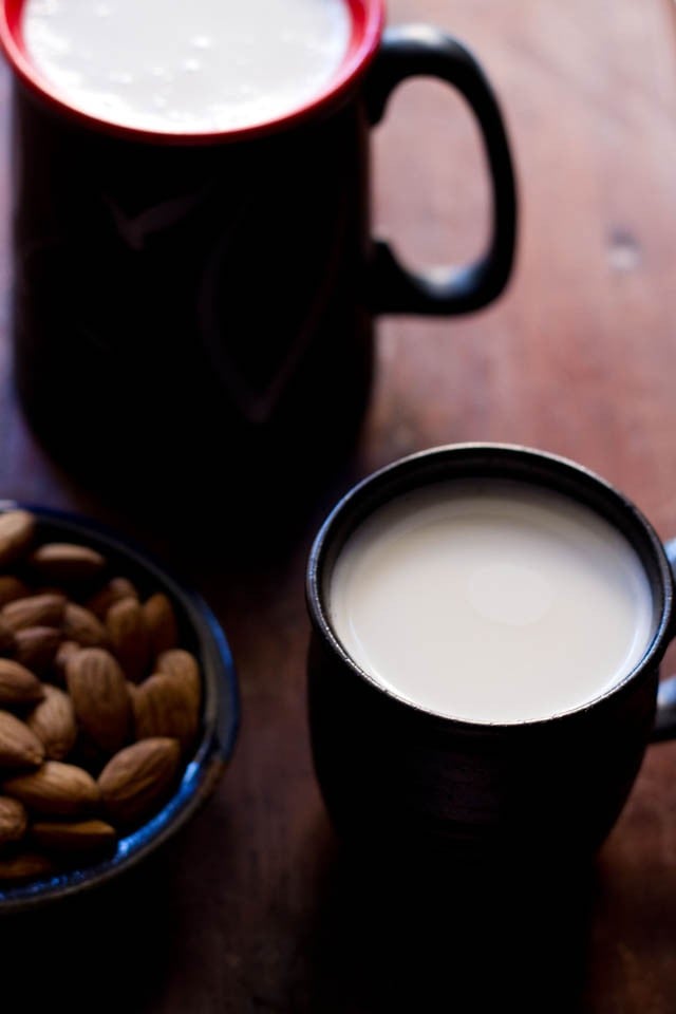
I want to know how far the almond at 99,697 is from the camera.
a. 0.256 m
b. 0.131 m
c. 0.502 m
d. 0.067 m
c

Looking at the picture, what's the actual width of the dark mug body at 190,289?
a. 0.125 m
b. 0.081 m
b

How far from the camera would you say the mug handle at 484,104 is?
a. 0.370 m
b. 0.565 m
b

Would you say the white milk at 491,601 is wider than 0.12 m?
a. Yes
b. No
b

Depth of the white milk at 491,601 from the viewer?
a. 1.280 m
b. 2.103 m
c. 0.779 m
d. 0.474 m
d

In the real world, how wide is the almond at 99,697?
0.011 m

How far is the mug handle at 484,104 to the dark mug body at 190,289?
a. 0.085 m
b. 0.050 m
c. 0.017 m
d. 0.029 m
a

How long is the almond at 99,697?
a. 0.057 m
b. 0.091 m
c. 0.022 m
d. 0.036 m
c

